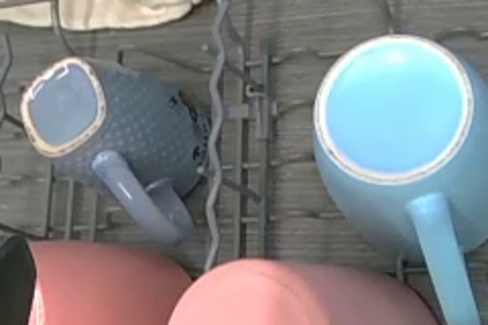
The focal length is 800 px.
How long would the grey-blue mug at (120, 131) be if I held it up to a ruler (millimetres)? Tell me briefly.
I'd put the grey-blue mug at (120, 131) at 97mm.
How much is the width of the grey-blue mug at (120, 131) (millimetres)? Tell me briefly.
Looks like 62mm.
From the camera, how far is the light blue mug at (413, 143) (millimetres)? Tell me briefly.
It's roughly 281mm from the lens.
